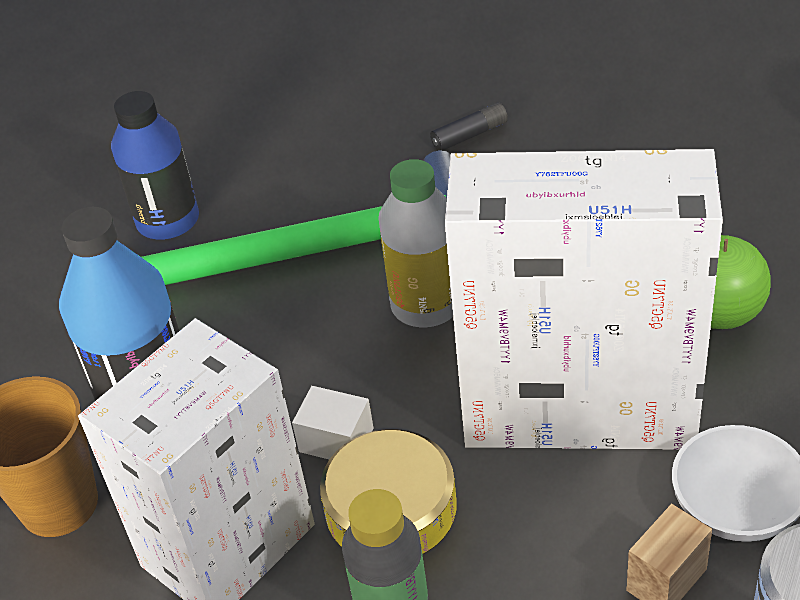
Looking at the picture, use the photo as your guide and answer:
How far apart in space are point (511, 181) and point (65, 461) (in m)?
0.323

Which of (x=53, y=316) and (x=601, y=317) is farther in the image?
(x=53, y=316)

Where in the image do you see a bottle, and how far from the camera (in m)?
(416, 246), 0.919 m

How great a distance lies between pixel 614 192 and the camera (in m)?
0.754

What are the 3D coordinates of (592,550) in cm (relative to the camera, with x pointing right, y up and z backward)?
(12.0, -15.6, -83.4)

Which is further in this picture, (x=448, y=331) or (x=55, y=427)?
(x=448, y=331)

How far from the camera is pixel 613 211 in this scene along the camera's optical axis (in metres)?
0.743

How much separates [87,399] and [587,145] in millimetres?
450

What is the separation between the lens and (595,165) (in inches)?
30.36

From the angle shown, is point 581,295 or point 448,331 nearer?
point 581,295

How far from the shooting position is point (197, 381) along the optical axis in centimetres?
75.4

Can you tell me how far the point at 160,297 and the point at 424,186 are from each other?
0.636 ft

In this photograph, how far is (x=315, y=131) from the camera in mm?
1147

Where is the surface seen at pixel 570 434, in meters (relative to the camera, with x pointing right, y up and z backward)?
(0.112, -0.088, -0.879)

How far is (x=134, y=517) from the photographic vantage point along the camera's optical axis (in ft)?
2.610

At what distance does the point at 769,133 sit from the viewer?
1092mm

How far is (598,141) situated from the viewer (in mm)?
1104

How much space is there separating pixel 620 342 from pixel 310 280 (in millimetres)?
295
